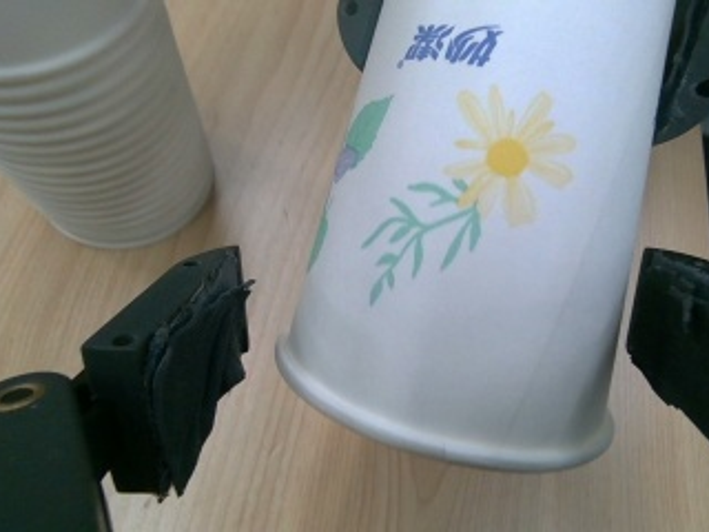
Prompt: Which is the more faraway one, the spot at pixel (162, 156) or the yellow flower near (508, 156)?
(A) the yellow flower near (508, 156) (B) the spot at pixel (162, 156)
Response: (B) the spot at pixel (162, 156)

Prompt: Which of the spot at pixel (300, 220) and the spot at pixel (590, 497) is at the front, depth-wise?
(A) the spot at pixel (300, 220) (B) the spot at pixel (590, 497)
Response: (B) the spot at pixel (590, 497)

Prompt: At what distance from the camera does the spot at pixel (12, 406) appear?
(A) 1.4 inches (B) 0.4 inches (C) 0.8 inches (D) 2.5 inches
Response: (D) 2.5 inches

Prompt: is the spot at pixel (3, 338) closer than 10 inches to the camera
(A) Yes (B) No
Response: (A) Yes

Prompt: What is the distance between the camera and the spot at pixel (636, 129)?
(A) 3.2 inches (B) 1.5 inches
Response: (A) 3.2 inches

